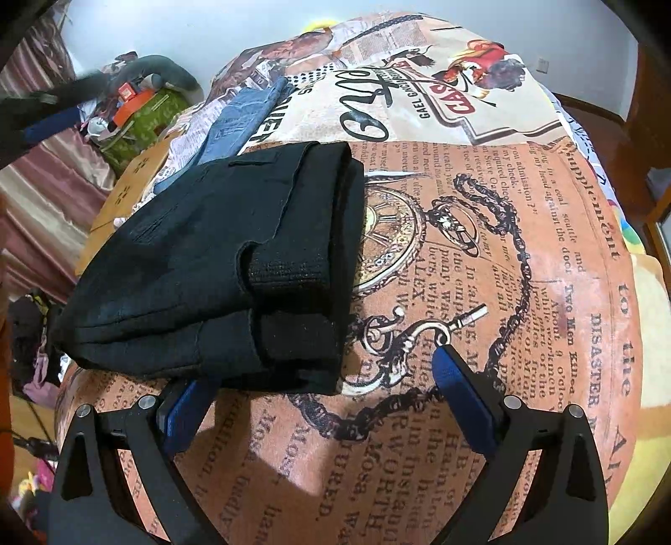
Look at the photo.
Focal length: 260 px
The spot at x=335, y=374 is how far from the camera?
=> The camera is 108 millimetres from the spot at x=335, y=374.
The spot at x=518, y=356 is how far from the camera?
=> The camera is 114 millimetres from the spot at x=518, y=356.
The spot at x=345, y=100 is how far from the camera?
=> The camera is 268 millimetres from the spot at x=345, y=100.
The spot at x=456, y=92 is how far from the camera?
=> The camera is 237 millimetres from the spot at x=456, y=92.
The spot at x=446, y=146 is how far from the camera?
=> The camera is 228 millimetres from the spot at x=446, y=146.
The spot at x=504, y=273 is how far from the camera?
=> The camera is 147 millimetres from the spot at x=504, y=273.
